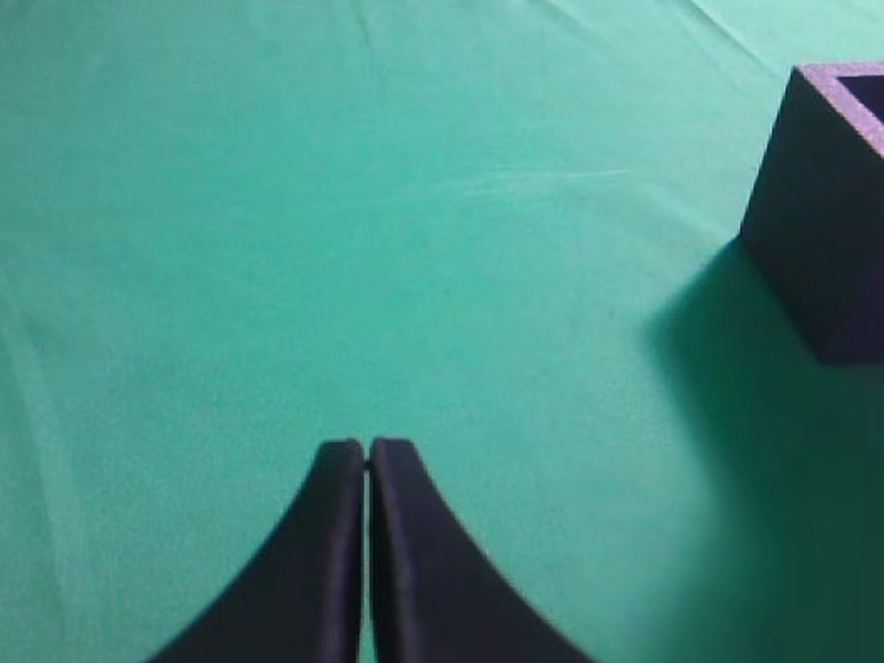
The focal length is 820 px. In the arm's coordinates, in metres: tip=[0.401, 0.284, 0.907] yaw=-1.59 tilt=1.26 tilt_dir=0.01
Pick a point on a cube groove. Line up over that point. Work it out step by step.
Cube groove: pixel (824, 237)
Going straight down, the gripper lands: below the image
Offset right in the image ~ 0.154 m
Offset up in the image ~ 0.164 m
Image right, in the arm's axes = (cos(yaw), sin(yaw)) = (cos(-1.59), sin(-1.59)) = (-0.019, -1.000)
Image up, in the arm's axes = (-sin(yaw), cos(yaw)) = (1.000, -0.019)
Move = offset right * image right + offset up * image up = 0.154 * (-0.019, -1.000) + 0.164 * (1.000, -0.019) = (0.161, -0.157) m
Goal = tip + move = (0.401, 0.284) + (0.161, -0.157) = (0.562, 0.127) m
Distance to move = sqrt(0.161**2 + (-0.157)**2) = 0.225 m
Lined up before moving (within 0.02 m)? 0.225 >= 0.02, so no
